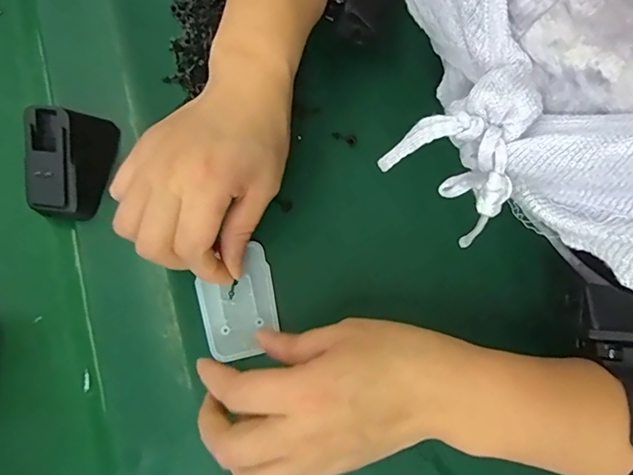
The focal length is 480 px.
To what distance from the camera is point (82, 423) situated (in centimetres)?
29.1

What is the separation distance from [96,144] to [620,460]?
1.115 feet

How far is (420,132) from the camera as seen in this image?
19.7 centimetres

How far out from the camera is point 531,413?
0.705ft

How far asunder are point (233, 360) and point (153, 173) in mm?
118

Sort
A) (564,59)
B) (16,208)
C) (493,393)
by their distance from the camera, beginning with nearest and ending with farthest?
(564,59) < (493,393) < (16,208)

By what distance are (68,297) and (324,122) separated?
0.661 ft

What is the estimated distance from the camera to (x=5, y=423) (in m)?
0.291

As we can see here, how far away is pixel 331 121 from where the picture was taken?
1.098ft

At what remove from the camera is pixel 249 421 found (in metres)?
0.232

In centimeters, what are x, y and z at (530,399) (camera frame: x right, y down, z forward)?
(9.8, 7.4, 21.5)

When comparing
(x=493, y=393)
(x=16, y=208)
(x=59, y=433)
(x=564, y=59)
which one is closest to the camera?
(x=564, y=59)

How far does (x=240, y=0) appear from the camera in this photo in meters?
0.282

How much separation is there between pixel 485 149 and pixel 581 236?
0.054m

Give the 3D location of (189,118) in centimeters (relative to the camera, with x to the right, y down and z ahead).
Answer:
(-6.9, -6.4, 26.2)

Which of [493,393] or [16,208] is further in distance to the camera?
[16,208]

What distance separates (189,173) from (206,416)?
125 millimetres

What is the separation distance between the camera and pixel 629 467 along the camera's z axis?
213 millimetres

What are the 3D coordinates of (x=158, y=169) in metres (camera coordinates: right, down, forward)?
(-0.083, -0.036, 0.255)

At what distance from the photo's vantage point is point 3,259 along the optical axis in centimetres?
31.4

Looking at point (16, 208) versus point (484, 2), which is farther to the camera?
point (16, 208)

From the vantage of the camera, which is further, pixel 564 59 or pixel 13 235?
pixel 13 235

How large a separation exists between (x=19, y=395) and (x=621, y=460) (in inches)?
12.93
